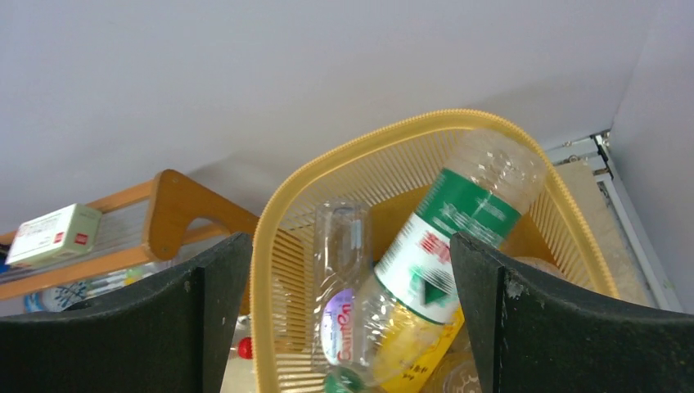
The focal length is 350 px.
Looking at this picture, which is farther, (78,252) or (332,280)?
(78,252)

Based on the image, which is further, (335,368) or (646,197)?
(646,197)

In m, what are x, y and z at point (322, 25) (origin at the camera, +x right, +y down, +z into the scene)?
(-0.028, -0.160, 0.321)

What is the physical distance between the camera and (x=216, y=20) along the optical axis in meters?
0.31

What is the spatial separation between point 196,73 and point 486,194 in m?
0.30

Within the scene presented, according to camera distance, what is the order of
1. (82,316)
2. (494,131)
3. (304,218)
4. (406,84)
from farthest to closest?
(406,84), (304,218), (494,131), (82,316)

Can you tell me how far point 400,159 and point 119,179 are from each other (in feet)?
1.38

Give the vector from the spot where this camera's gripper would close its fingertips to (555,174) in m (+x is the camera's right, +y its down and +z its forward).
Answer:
(0.132, -0.033, 0.077)

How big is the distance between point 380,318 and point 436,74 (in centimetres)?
26.4

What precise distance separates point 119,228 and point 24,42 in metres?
0.22

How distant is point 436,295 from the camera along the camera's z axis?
0.877 ft

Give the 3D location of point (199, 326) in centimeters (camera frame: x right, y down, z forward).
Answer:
(-4.4, 3.5, 9.9)

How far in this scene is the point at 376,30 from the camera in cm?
33.1

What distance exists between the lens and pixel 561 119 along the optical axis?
484 mm

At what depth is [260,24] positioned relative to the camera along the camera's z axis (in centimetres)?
31.5

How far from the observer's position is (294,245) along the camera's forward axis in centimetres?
33.4

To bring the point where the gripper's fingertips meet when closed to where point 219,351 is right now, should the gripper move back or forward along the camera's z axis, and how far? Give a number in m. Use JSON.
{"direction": "back", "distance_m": 0.035}

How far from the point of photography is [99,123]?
40.2 centimetres

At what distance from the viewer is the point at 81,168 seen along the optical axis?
0.47 meters

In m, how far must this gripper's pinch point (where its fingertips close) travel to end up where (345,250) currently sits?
0.17

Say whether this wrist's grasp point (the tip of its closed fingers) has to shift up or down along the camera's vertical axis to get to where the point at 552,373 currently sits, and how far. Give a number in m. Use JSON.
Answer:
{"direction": "down", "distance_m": 0.021}

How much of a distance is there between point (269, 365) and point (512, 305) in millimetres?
229

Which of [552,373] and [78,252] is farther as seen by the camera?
[78,252]

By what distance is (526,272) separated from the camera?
9.9 centimetres

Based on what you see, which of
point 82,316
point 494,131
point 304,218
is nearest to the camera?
point 82,316

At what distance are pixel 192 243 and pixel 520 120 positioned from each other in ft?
1.67

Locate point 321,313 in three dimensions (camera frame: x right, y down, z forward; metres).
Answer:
(-0.028, 0.097, 0.306)
